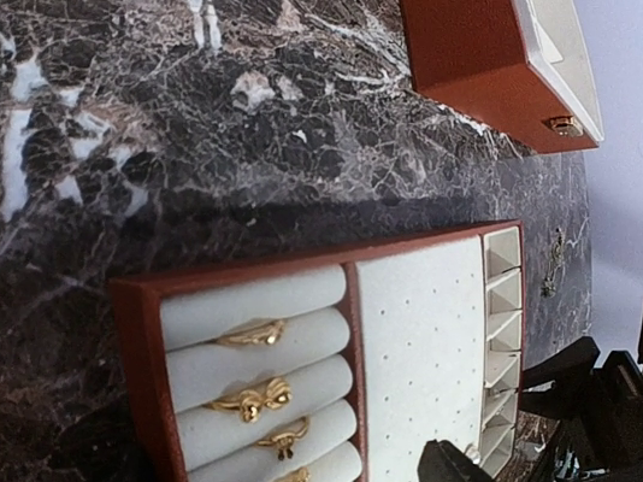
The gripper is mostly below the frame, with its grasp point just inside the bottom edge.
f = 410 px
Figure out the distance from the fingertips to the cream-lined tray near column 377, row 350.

4.6 centimeters.

